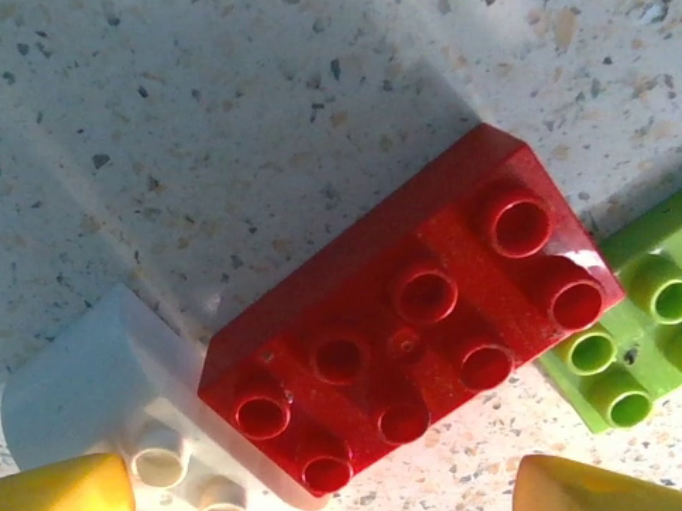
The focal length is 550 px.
1. State which way the white neighbour must move sideways for it to be horizontally centred in the photo.
right
2. Which direction, right or left, takes the gripper farther from the red brick seen at x=403, y=332?
left
3. The green brick seen at x=671, y=318 is where the white neighbour has to end up. Which way does it move, left or right?
right
